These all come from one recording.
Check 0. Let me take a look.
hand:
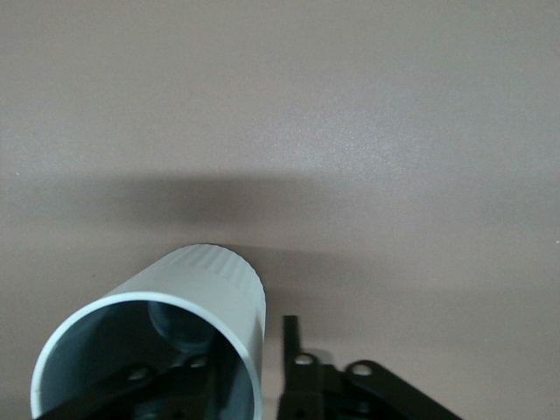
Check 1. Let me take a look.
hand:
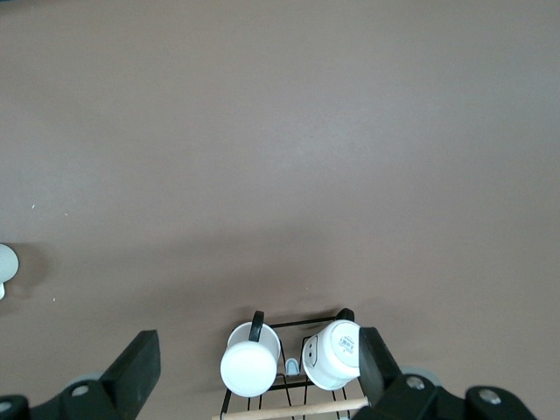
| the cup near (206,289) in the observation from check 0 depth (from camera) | 5.6 inches. |
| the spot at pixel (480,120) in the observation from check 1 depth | 24.6 inches. |
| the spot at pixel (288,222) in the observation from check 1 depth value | 25.5 inches. |
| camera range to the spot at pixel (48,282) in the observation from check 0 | 8.6 inches. |
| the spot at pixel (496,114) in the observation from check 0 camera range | 8.0 inches. |
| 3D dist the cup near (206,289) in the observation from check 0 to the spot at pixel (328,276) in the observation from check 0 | 3.8 inches. |
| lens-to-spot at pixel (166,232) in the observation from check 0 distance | 8.4 inches. |
